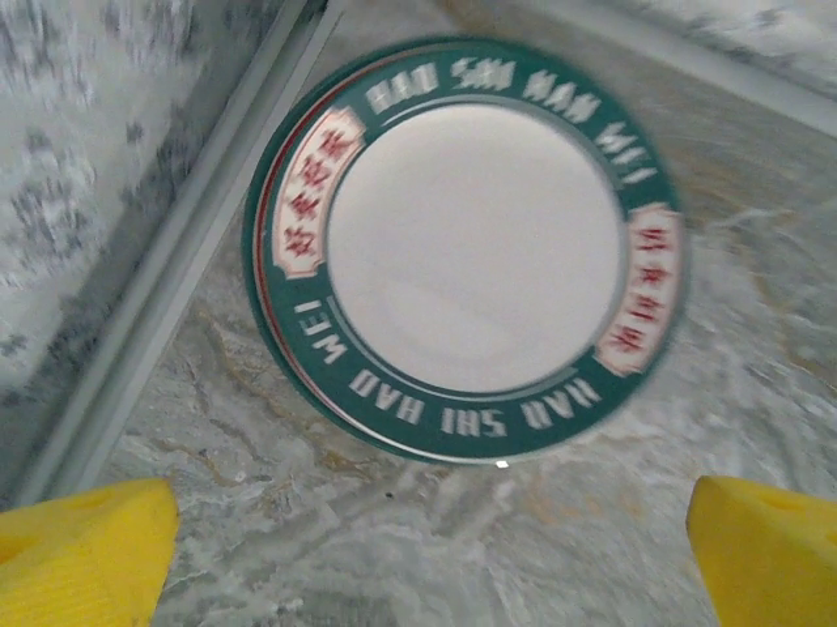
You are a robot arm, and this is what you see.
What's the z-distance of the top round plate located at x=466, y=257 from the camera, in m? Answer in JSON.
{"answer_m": 0.231}
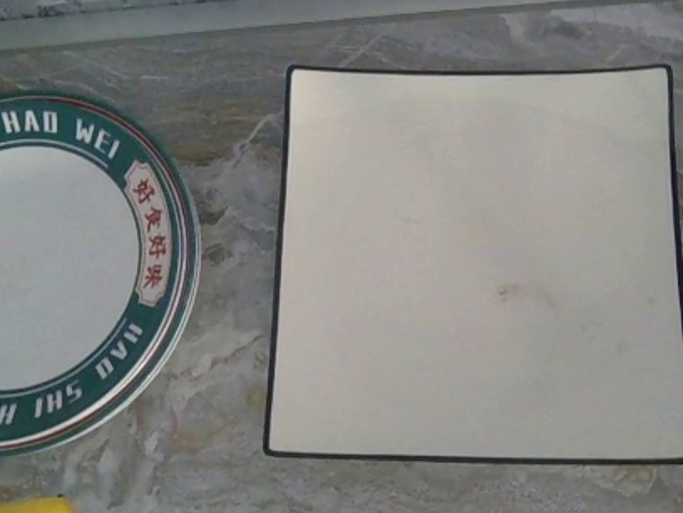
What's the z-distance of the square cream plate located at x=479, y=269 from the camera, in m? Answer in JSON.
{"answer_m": 0.364}
